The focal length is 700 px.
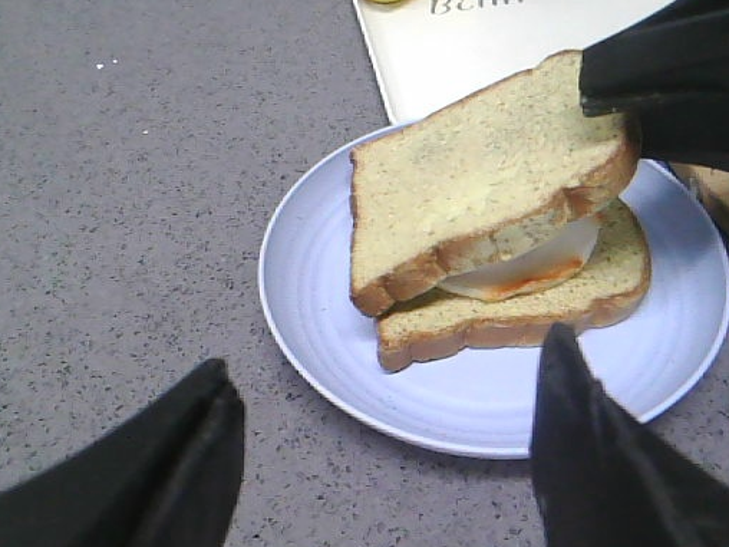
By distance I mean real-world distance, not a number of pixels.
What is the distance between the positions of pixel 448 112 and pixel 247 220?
136mm

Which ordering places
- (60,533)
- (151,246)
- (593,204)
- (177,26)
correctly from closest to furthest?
(60,533) < (593,204) < (151,246) < (177,26)

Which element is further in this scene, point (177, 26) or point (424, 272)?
point (177, 26)

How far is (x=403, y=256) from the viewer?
313 mm

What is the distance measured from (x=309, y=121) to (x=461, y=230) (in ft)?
0.697

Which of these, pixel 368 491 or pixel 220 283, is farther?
pixel 220 283

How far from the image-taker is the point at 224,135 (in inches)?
18.77

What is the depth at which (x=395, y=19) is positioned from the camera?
22.12 inches

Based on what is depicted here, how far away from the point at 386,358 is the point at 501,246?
2.85 inches

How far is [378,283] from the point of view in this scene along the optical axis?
0.316 meters

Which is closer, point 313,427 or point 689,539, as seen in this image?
point 689,539

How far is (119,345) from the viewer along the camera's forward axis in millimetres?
360

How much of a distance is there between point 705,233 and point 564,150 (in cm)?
10.1

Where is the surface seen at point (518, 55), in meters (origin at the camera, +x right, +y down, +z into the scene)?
(0.114, -0.161, 0.512)

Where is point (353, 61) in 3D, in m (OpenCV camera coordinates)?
(-0.008, -0.161, 0.530)

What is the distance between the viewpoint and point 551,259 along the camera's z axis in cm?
32.8

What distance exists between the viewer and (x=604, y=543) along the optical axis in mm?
90

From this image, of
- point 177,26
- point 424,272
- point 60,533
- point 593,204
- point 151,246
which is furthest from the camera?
point 177,26

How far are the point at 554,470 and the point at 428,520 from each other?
0.190 metres

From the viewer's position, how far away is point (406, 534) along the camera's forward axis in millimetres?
281

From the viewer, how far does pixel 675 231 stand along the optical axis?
356 mm

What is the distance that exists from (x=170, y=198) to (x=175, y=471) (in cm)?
36.4

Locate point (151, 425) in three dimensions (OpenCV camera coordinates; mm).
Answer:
(-27, 19, 92)
